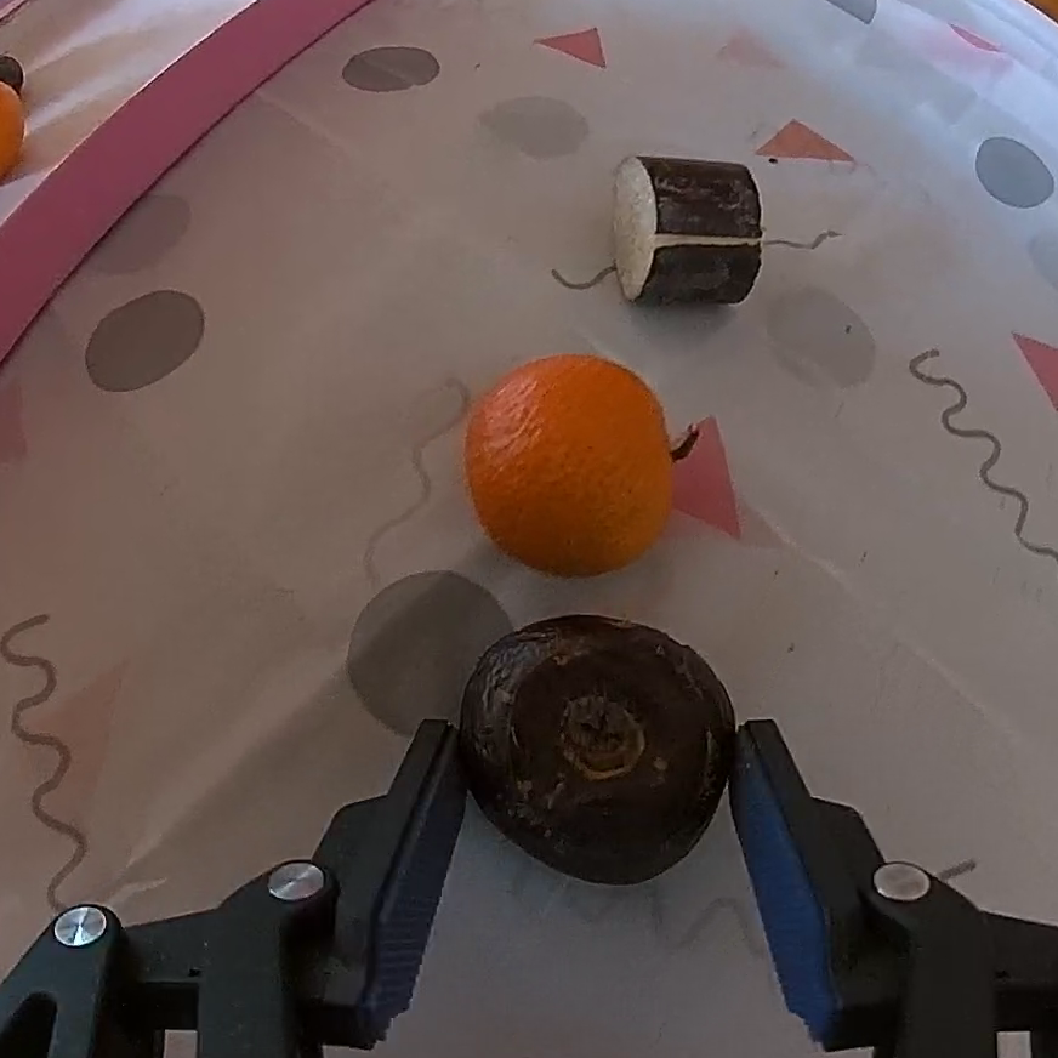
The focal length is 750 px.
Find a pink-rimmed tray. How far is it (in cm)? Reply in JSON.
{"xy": [142, 35], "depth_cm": 20.1}
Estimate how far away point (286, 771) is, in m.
0.118
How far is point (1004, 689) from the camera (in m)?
0.144
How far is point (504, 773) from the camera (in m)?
0.103
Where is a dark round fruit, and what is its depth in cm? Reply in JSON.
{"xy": [595, 724], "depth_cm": 10.5}
